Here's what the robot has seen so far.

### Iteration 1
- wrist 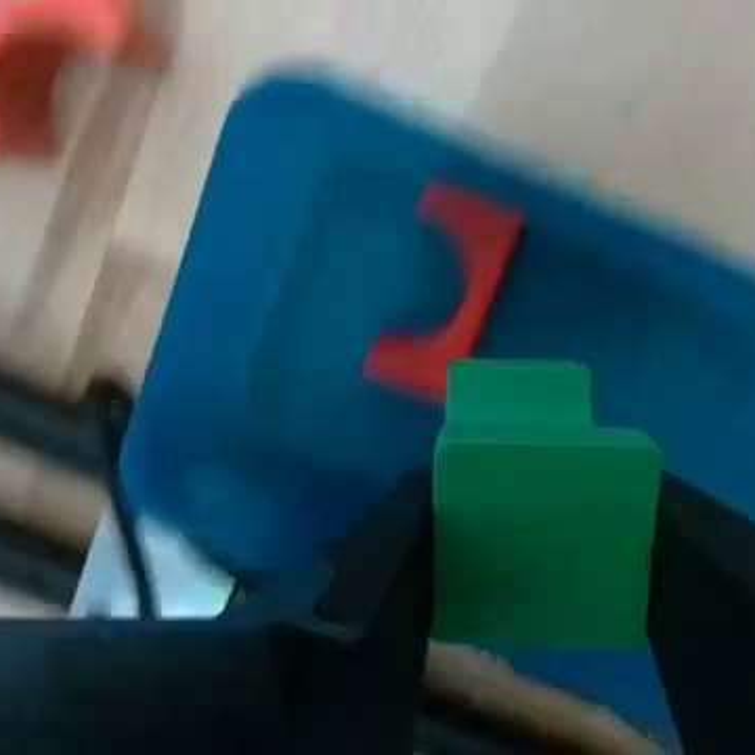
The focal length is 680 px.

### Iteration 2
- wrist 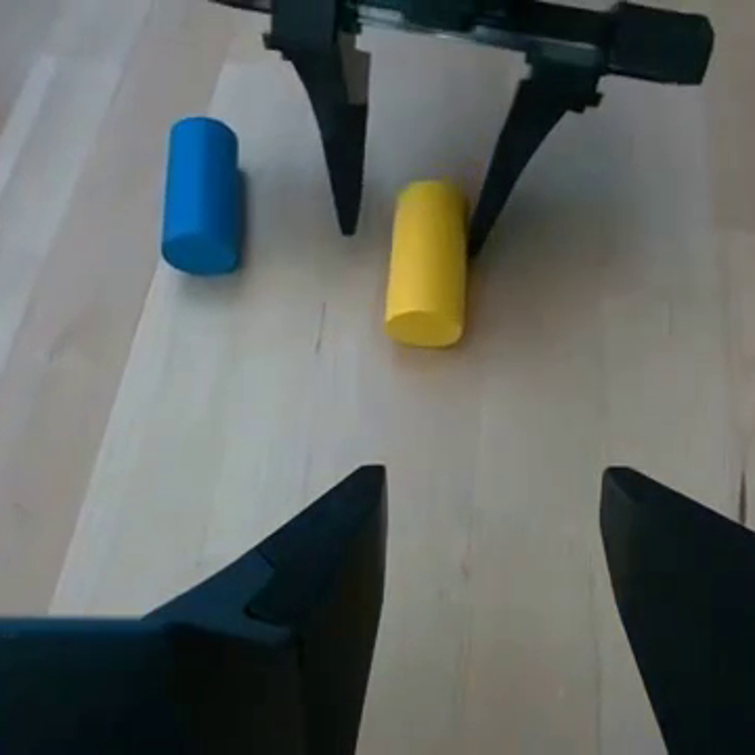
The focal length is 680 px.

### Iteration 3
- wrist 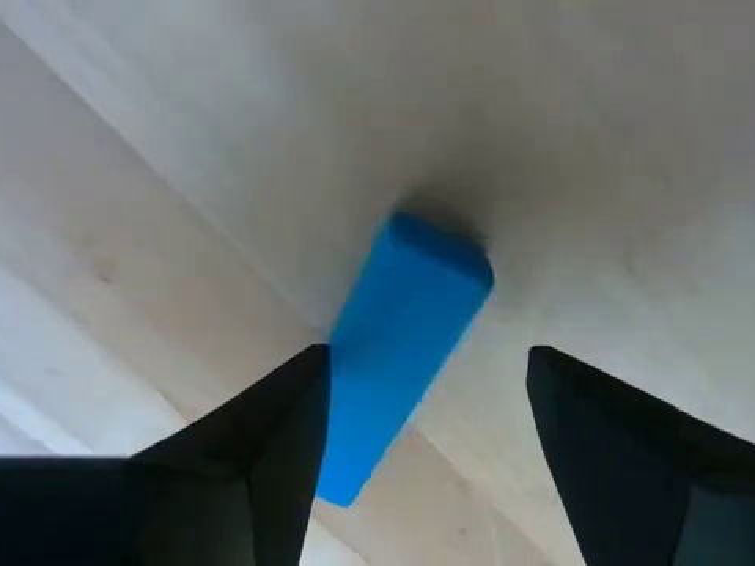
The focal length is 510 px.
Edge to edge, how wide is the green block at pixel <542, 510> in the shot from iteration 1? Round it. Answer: Approx. 3 cm.
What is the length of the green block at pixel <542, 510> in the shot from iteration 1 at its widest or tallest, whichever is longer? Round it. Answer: Approx. 4 cm.
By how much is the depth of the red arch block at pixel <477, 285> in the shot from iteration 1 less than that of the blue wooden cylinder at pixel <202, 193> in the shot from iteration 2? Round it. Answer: 8 cm.
